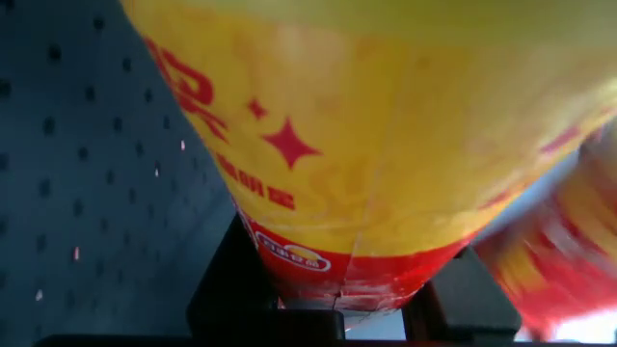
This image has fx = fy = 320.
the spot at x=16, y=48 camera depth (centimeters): 12.7
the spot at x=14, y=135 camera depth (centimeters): 14.0
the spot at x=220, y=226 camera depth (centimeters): 32.8
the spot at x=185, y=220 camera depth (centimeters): 27.6
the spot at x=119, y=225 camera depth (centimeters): 21.6
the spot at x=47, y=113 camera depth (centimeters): 14.7
